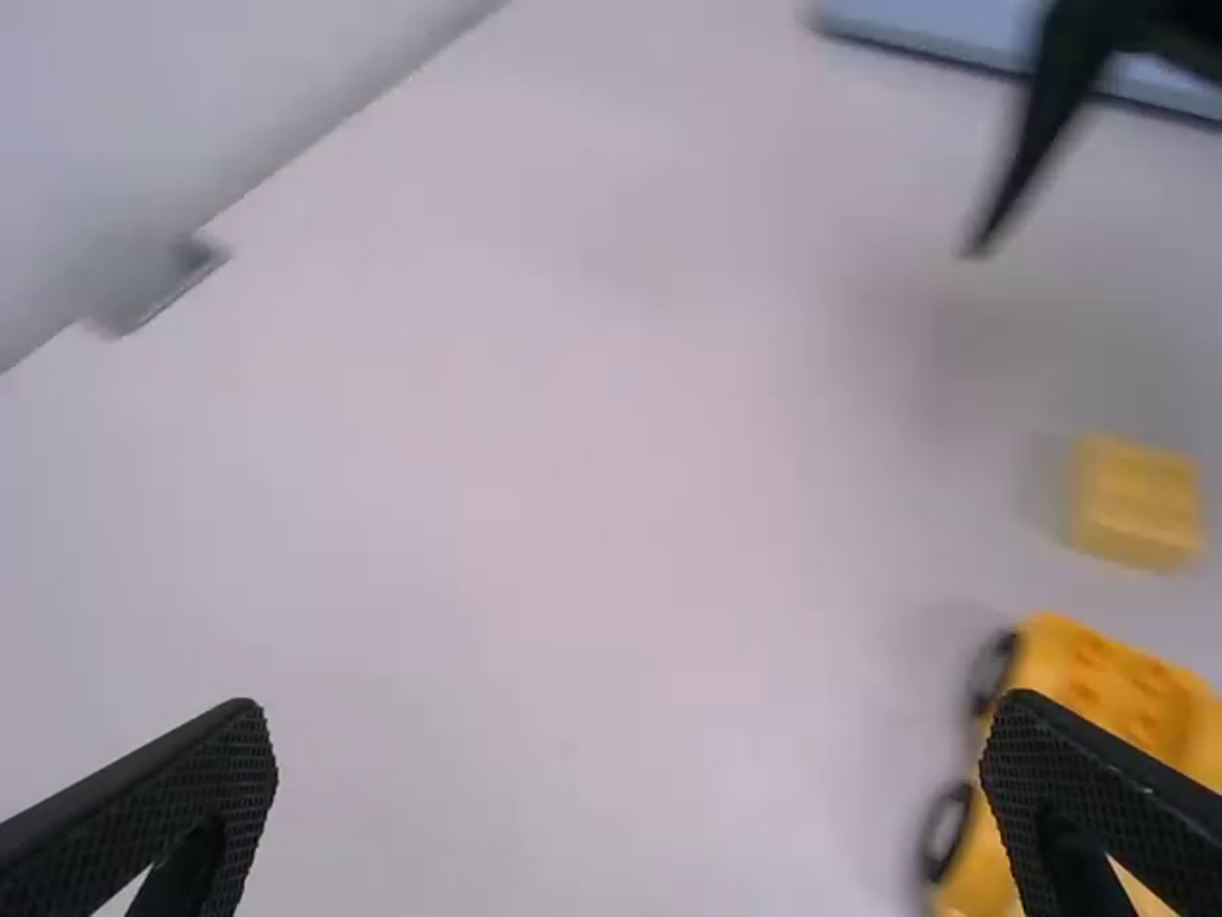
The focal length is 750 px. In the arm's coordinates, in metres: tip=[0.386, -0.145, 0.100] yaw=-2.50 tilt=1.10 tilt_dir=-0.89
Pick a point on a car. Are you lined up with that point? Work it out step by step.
Car: at (1098, 690)
Going straight down, the gripper lands at: (671, 888)
Gap right in the picture ≈ 0.120 m
Gap up in the picture ≈ 0.044 m
Picture right, in the arm's axes = (cos(yaw), sin(yaw)) = (cos(-2.50), sin(-2.50)) = (-0.801, -0.598)
Picture up, in the arm's axes = (-sin(yaw), cos(yaw)) = (0.598, -0.801)
Move = gap right × picture right + gap up × picture up = 0.120 × (-0.801, -0.598) + 0.044 × (0.598, -0.801) = (-0.070, -0.107) m
Goal = tip + move = (0.386, -0.145) + (-0.070, -0.107) = (0.316, -0.252) m
Length of the move = √((-0.070)² + (-0.107)²) = 0.128 m
Lined up (within 0.02 m)? 0.128 ≥ 0.02, so no
